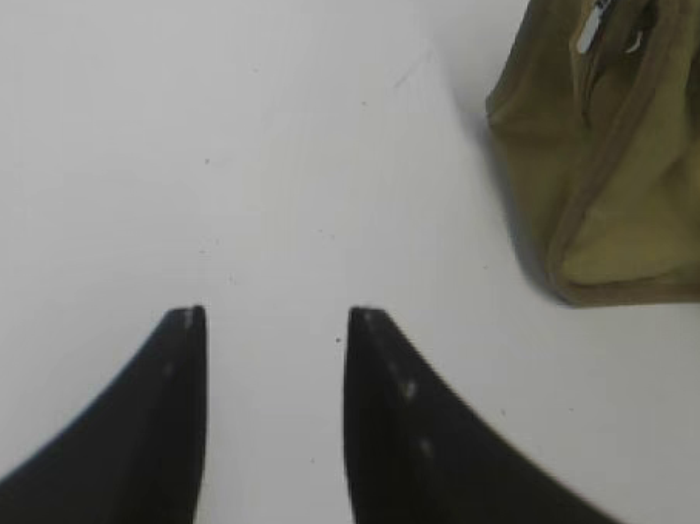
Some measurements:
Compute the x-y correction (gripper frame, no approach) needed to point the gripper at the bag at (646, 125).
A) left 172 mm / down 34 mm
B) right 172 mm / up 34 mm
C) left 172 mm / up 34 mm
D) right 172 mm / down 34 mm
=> D
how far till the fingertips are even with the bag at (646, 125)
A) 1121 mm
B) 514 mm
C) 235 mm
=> C
